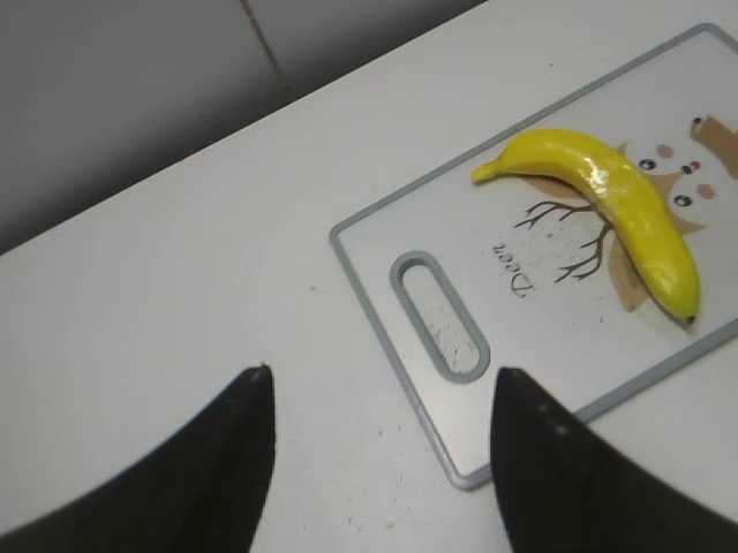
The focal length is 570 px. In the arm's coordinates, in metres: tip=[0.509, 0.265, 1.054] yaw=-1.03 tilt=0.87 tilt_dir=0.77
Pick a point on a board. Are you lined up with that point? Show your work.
Board: pixel (461, 220)
Spot straight below the gripper: (488, 510)
Gap right in the picture: about -0.002 m
Gap up in the picture: about 0.216 m
Picture right, in the arm's axes = (cos(yaw), sin(yaw)) = (cos(-1.03), sin(-1.03)) = (0.515, -0.857)
Picture up, in the arm's axes = (-sin(yaw), cos(yaw)) = (0.857, 0.515)
Move = gap right * picture right + gap up * picture up = -0.002 * (0.515, -0.857) + 0.216 * (0.857, 0.515) = (0.184, 0.113) m
Goal = tip + move = (0.509, 0.265) + (0.184, 0.113) = (0.693, 0.378) m
Length of the move = sqrt(0.184^2 + 0.113^2) = 0.216 m
Lined up (within 0.02 m)? 0.216 >= 0.02, so no
